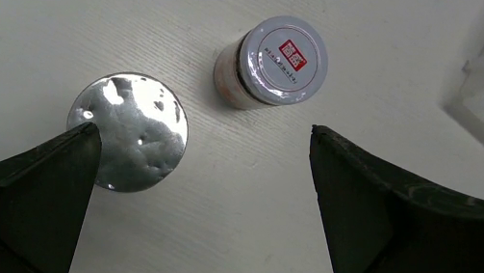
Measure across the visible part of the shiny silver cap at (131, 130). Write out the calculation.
Real size ≈ 5.5 cm
Edges: (103, 77), (158, 180)
Size in the image = √((158 − 103)² + (180 − 77)²) = 117 px
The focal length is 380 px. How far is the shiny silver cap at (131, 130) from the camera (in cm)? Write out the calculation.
Depth = focal length × real size ÷ size in the image = 380 × 5.5 ÷ 117 = 17.9 cm
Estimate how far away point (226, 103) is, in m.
0.337
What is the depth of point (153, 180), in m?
0.178
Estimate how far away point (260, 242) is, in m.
0.332
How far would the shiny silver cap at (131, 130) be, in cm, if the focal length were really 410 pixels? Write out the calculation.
Depth = focal length × real size ÷ size in the image = 410 × 5.5 ÷ 117 = 19.3 cm
